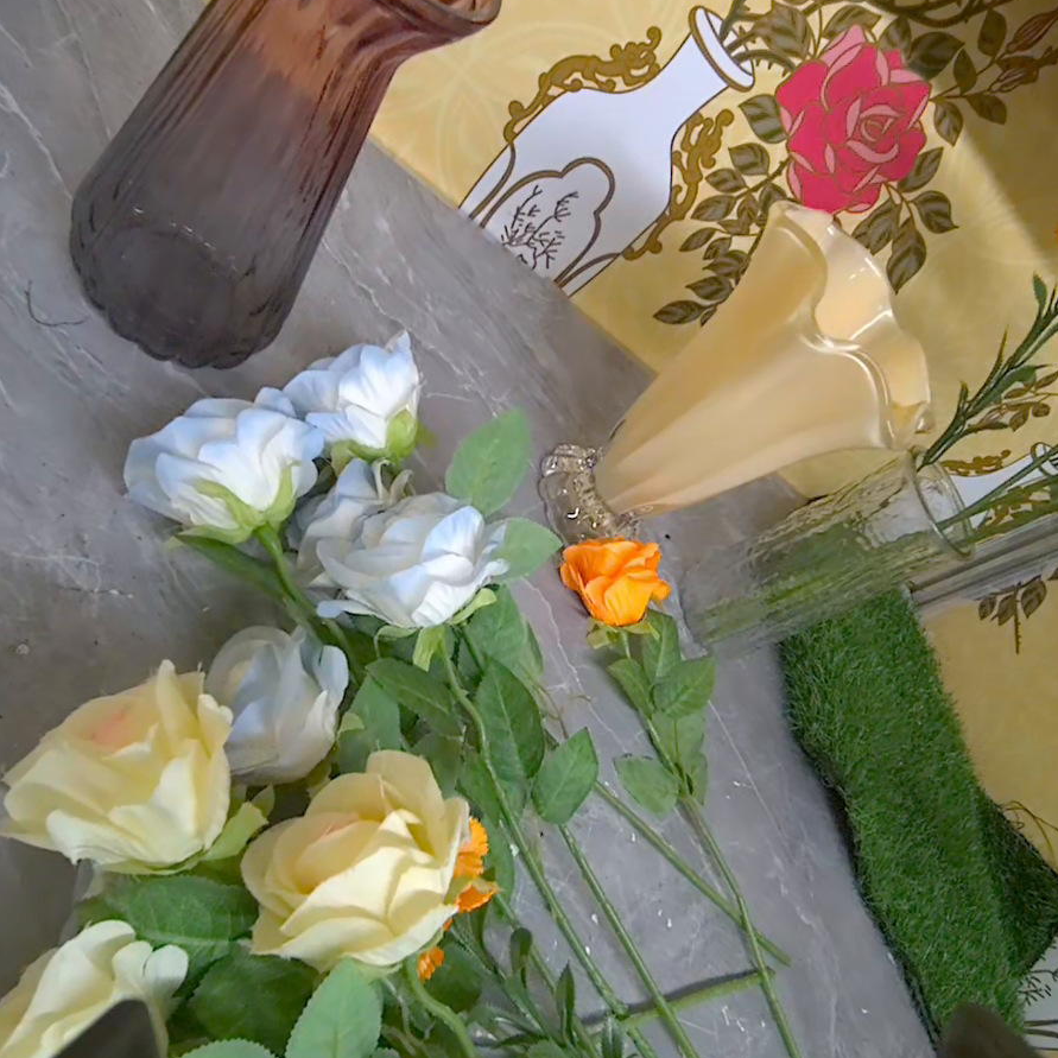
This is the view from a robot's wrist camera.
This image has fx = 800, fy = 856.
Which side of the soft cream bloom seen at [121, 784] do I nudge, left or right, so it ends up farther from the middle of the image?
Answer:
right
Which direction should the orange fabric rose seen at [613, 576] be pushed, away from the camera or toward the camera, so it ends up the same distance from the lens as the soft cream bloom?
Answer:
toward the camera
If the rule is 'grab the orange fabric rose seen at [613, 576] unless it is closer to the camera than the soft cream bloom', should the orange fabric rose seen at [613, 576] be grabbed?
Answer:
yes
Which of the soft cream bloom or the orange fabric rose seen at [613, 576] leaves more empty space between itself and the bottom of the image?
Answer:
the orange fabric rose
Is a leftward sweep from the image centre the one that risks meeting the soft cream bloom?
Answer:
yes
